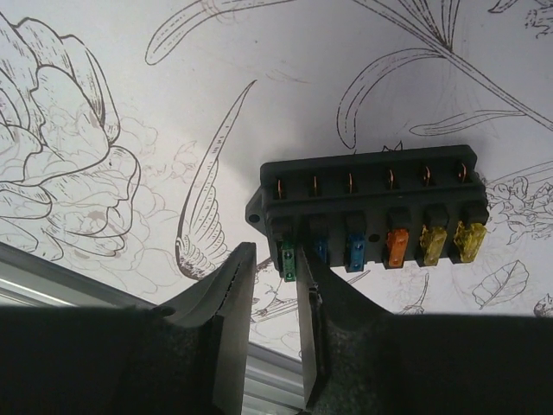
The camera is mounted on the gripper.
Query: Camera-to-pixel (441,33) range? Round it.
Result: Somewhere near 12 centimeters.
Query: Along the viewing direction, how far away is pixel (257,390)? Round it.
Result: Close to 31 centimeters.
Query: From the camera, how far is the green fuse @ (289,260)? Round it.
Result: The camera is 15 centimeters from the green fuse @ (289,260).
Query: Can you tell how far the fuse box @ (371,185) is from the camera? Round it.
Result: 14 centimeters from the camera.
